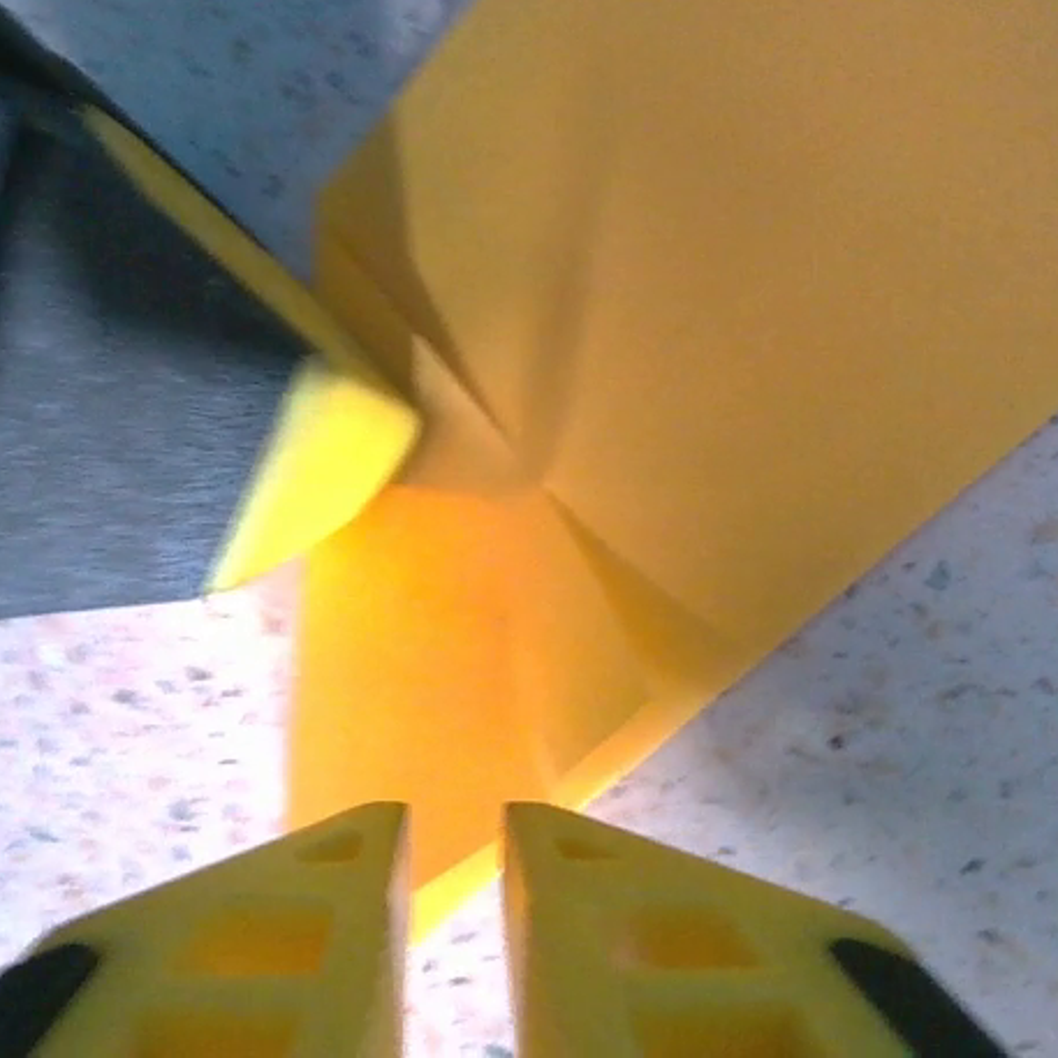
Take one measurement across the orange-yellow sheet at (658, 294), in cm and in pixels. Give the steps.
Physical size ≈ 10.0 cm
Edge pixels: (446, 40), (876, 555)
Size in the image = sqrt((876 - 446)^2 + (555 - 40)^2) = 671 px
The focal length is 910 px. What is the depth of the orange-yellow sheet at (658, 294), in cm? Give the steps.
Distance from the camera = focal length * physical size / size in the image = 910 * 10.0 / 671 = 13.6 cm
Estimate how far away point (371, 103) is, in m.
0.146
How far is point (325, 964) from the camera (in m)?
0.062
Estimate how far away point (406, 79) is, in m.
0.143
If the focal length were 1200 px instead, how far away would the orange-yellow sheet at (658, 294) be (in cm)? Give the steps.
Distance from the camera = focal length * physical size / size in the image = 1200 * 10.0 / 671 = 17.9 cm
